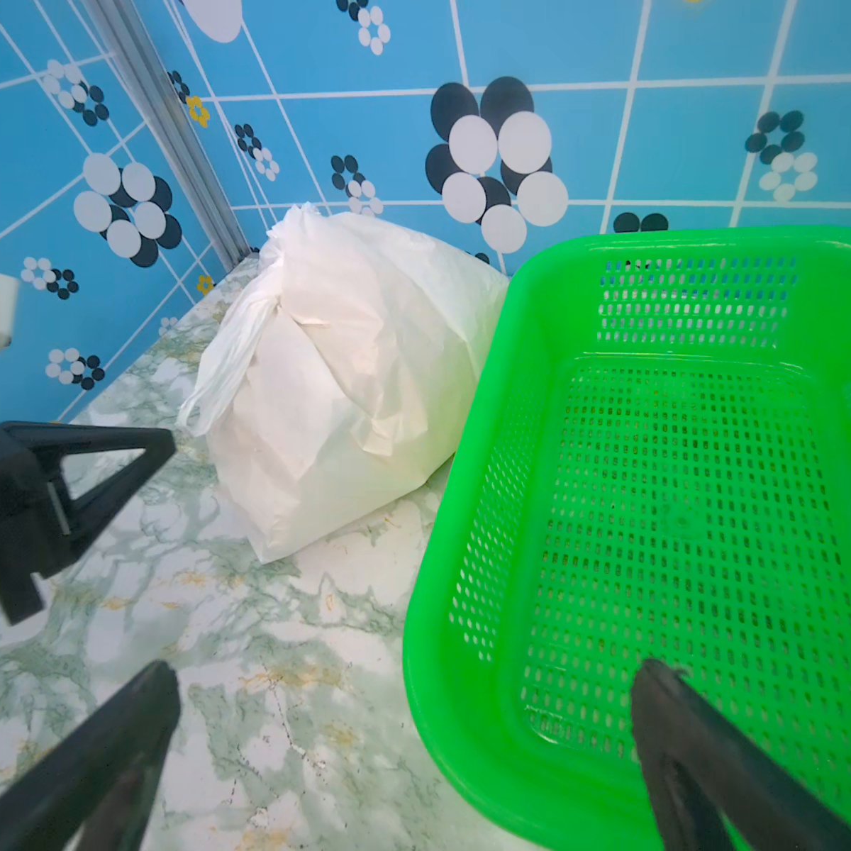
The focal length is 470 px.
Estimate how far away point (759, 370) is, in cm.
38.0
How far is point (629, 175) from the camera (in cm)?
45.2
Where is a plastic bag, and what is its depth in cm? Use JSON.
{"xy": [343, 359], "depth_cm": 33.6}
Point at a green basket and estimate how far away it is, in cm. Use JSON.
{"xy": [744, 491], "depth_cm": 32.2}
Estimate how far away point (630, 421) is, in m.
0.379
